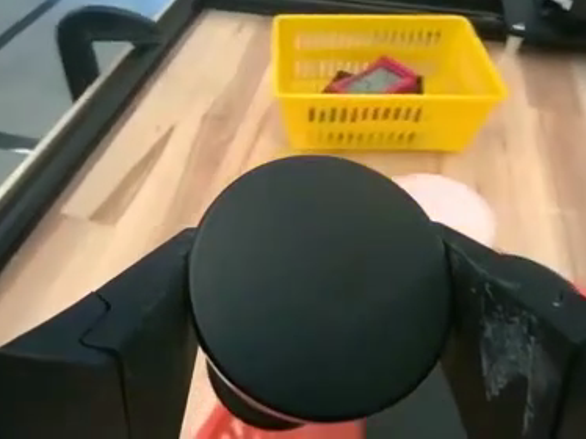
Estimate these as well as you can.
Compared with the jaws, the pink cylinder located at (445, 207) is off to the right.
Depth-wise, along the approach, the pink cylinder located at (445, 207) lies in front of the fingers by 8.0 centimeters.
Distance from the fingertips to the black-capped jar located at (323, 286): 2.4 centimeters.
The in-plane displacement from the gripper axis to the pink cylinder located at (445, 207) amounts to 5.7 centimeters to the right and 2.7 centimeters down.
